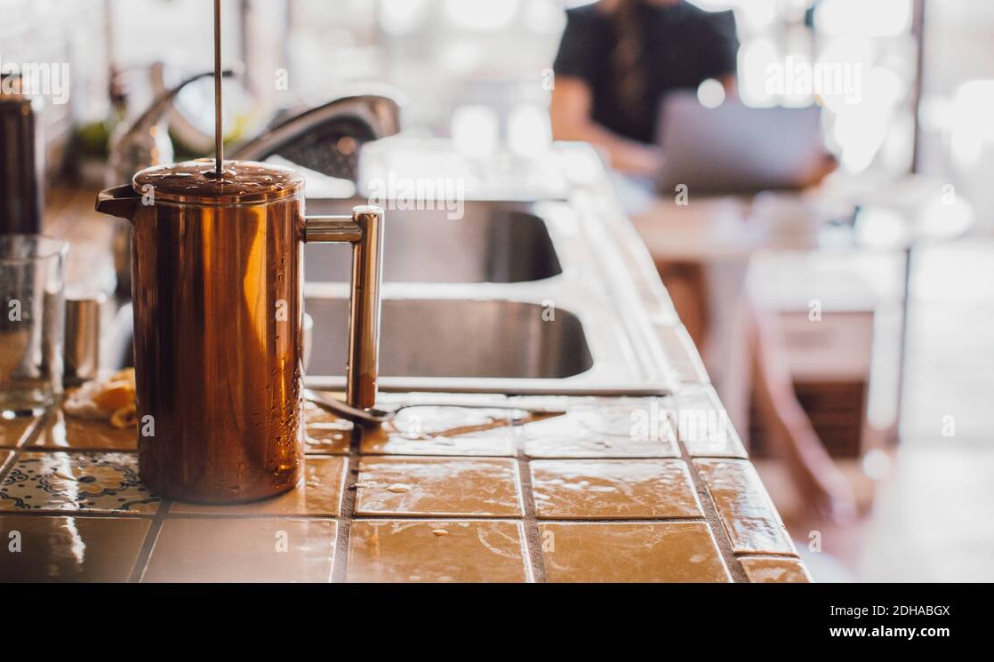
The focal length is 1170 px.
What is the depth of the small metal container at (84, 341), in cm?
120.5
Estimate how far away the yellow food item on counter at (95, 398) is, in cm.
110.7
